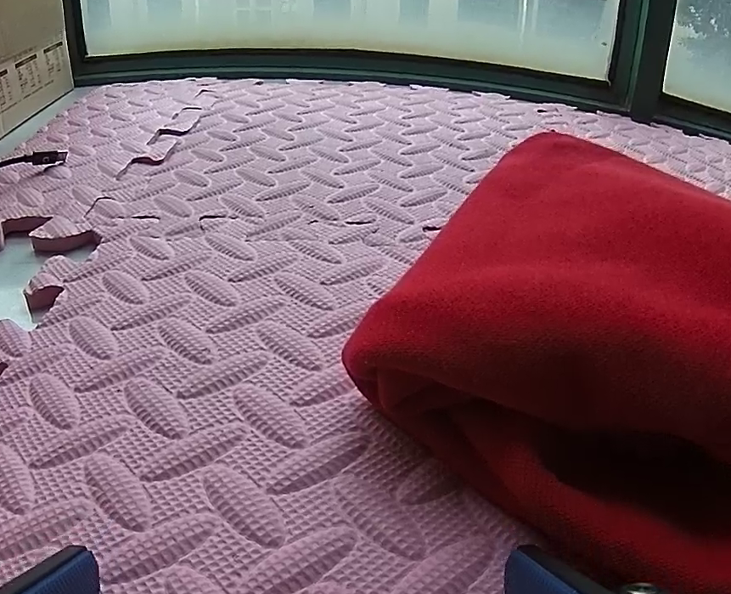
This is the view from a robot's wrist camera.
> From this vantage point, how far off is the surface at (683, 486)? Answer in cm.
15.0
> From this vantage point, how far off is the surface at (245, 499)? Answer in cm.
16.7
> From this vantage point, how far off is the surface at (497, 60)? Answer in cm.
60.8
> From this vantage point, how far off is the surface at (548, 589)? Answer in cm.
11.3
